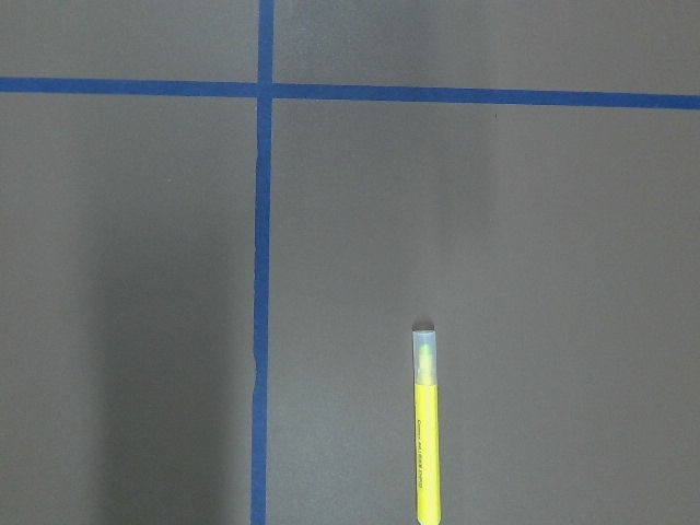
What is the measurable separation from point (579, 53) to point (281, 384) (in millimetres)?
311

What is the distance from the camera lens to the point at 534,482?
35.4cm

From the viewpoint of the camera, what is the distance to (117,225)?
341 millimetres

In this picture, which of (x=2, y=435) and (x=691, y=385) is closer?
(x=2, y=435)

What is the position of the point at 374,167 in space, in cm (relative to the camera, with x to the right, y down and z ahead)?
(1.7, -6.4, 34.8)

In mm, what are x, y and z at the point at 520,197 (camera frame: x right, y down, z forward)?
(119, -44, 353)

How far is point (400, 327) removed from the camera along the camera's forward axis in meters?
0.350

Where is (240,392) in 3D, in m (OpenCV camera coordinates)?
(-0.075, 0.090, 0.345)

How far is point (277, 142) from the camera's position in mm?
345

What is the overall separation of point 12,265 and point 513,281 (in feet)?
1.121

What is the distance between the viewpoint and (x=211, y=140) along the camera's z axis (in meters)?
0.343

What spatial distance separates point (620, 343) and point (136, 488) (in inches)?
13.81

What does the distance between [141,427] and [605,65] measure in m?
0.408

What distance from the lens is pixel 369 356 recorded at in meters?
0.349

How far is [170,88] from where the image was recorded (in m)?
0.342

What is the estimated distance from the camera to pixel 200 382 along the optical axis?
1.128ft

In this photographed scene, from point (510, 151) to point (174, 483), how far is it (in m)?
0.326

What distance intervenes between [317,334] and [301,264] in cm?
4.9

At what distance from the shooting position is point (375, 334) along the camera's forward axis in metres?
0.349
